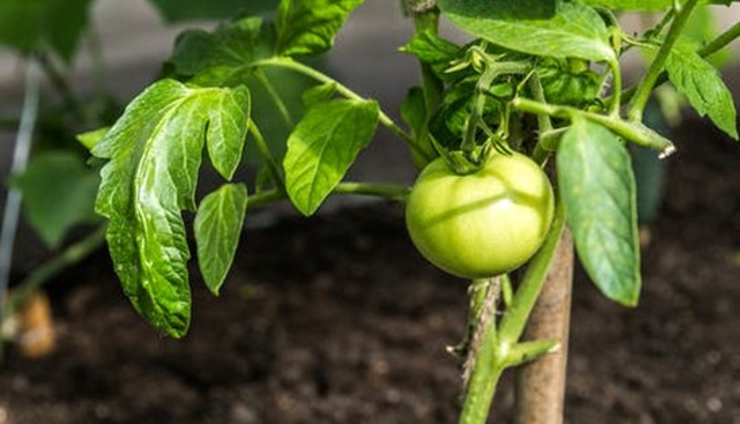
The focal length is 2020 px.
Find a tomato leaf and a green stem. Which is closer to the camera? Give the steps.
Tomato leaf: pixel (162, 188), depth ≈ 86.7 cm
Green stem: pixel (338, 84), depth ≈ 96.1 cm
Compare the depths: 86.7 < 96.1
Closer to the camera: tomato leaf
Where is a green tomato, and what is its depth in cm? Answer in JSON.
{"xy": [481, 215], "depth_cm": 84.4}
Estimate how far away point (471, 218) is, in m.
0.845
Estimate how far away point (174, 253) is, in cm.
86.5
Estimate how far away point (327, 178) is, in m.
0.912
